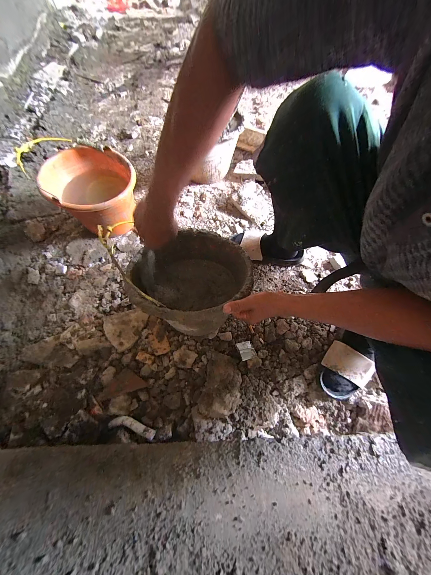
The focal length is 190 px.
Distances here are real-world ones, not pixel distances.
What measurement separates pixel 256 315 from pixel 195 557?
1.460 ft

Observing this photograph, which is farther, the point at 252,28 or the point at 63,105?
the point at 63,105

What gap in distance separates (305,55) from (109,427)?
0.777 m

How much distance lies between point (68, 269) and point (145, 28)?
200.6 cm

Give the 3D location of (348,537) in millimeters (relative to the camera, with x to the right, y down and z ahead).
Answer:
(243, 456, 353)

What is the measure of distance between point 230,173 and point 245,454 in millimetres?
953

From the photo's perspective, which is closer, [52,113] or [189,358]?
[189,358]

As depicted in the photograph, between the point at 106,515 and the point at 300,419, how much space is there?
463 mm

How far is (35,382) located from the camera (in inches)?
21.36

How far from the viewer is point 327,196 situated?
1.201 ft

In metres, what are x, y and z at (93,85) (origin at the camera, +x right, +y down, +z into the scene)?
(-0.751, -1.240, 1.190)

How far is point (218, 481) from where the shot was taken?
1.277 feet

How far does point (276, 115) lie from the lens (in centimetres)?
33.4

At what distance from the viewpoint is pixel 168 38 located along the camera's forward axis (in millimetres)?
1377

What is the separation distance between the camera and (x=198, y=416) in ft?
1.589

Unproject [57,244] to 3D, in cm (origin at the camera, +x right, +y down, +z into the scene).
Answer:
(-61.9, -16.8, 75.7)

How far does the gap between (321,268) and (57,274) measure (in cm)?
91.7

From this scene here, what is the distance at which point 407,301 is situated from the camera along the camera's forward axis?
10.50 inches

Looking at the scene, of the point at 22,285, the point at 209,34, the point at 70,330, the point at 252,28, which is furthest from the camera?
the point at 22,285

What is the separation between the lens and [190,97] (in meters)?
0.222

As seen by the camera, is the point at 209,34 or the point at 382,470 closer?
the point at 209,34

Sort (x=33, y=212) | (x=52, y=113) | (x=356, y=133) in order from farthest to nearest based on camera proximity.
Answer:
(x=52, y=113), (x=33, y=212), (x=356, y=133)

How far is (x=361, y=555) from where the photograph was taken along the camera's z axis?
1.128ft
